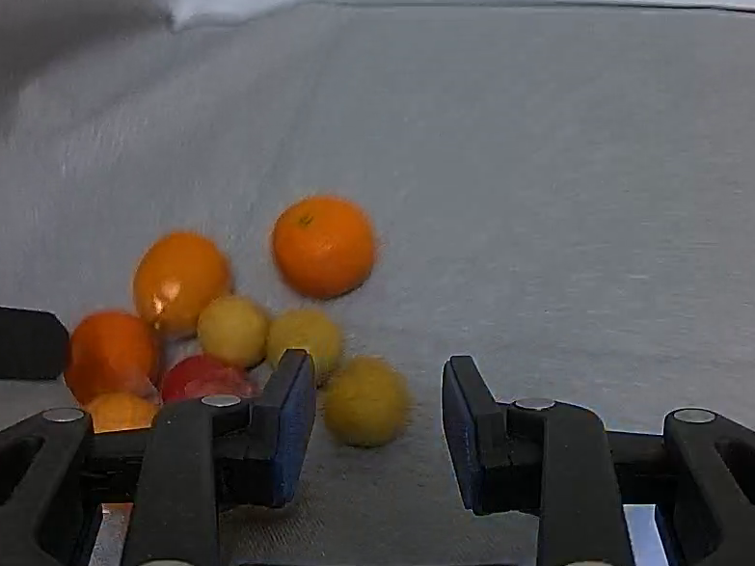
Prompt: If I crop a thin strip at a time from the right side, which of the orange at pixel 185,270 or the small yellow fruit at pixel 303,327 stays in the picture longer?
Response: The orange

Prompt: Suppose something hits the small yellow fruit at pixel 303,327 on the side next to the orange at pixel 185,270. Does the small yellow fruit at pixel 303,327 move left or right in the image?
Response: Right

